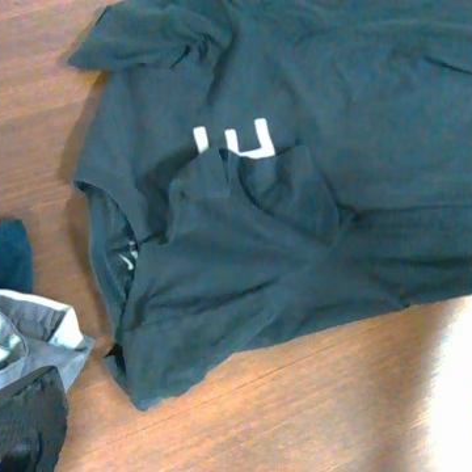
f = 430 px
Which direction and how far sideways to align the fingertips with the fabric located at <362, 157>?
A) left by 95mm
B) right by 95mm
Answer: B)
